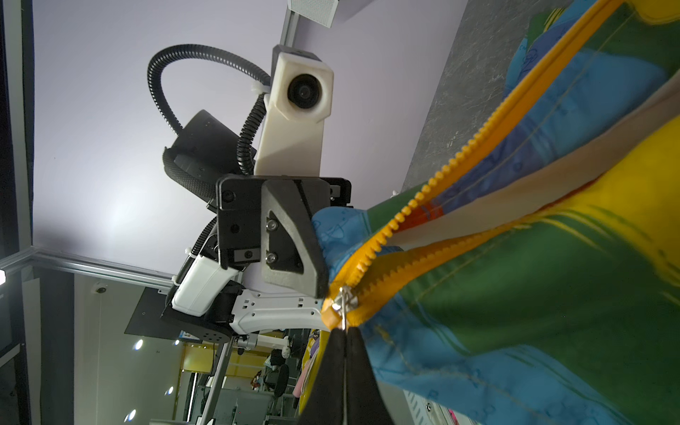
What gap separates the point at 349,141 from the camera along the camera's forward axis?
65.3cm

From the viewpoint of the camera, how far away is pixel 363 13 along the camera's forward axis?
581 mm

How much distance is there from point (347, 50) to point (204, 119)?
1.655 ft

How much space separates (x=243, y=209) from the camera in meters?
0.158

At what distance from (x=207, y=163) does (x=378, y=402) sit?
0.210 m

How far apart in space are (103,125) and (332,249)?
77.8 cm

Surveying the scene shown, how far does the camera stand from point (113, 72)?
559mm

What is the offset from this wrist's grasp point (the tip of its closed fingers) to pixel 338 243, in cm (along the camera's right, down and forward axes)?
(-0.1, -3.3, 2.0)

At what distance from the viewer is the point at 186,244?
0.682 m

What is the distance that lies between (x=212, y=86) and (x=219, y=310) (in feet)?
1.609

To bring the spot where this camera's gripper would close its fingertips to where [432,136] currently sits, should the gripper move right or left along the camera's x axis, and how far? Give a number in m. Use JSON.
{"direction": "right", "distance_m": 0.208}

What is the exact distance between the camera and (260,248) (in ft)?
0.584

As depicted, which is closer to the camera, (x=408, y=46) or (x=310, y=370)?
(x=310, y=370)

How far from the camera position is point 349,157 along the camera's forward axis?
66.3 centimetres

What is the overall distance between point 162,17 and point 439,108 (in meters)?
0.659

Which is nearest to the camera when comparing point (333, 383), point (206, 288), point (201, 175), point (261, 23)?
point (333, 383)

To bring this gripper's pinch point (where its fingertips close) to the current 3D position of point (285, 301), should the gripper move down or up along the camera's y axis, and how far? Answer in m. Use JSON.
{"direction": "down", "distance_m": 0.111}

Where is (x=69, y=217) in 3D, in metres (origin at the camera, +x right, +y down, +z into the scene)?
(-0.724, 0.030, 0.631)

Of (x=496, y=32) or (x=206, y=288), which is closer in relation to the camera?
(x=206, y=288)

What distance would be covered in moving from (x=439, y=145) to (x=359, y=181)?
24.0 centimetres

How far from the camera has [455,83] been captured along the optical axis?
1.671ft

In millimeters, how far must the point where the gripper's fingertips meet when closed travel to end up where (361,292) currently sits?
20

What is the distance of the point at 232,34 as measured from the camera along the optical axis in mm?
562

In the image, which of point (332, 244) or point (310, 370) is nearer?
point (310, 370)

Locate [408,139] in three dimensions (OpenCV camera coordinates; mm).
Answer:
(181, -172, 662)

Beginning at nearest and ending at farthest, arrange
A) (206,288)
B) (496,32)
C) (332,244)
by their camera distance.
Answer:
(332,244), (206,288), (496,32)

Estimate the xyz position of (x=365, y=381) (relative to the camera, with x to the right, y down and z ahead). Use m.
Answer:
(0.006, 0.046, 0.067)
